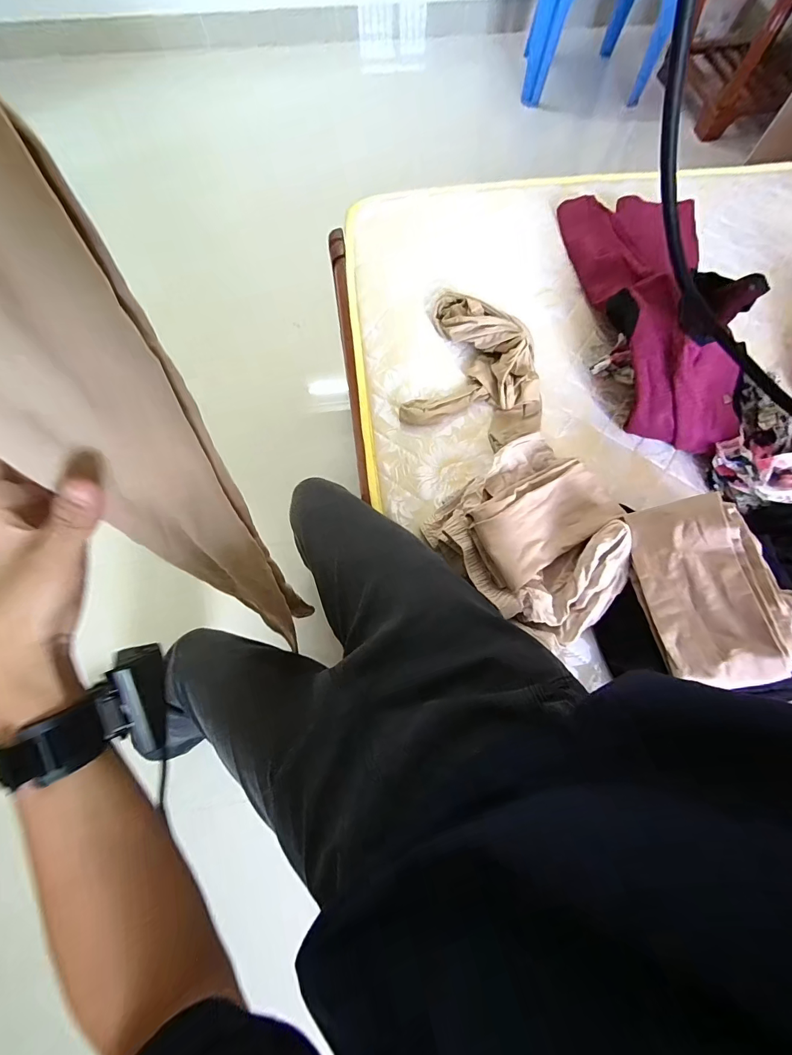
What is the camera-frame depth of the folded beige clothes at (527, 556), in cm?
55.0
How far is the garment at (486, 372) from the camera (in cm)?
66.0
